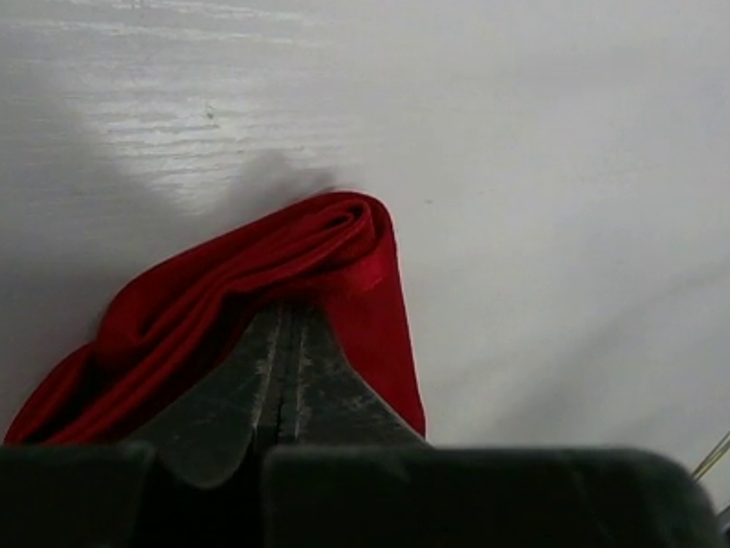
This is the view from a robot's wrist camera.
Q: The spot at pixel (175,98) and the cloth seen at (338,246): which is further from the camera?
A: The cloth seen at (338,246) is more distant.
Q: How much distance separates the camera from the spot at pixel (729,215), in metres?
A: About 0.311 m from the camera.
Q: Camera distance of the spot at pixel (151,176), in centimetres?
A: Roughly 12.6 cm from the viewpoint.
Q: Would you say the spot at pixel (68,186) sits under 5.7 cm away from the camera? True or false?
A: false
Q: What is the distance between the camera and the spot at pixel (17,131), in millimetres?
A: Depth: 107 mm.
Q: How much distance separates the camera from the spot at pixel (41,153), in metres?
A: 0.111 m or so.
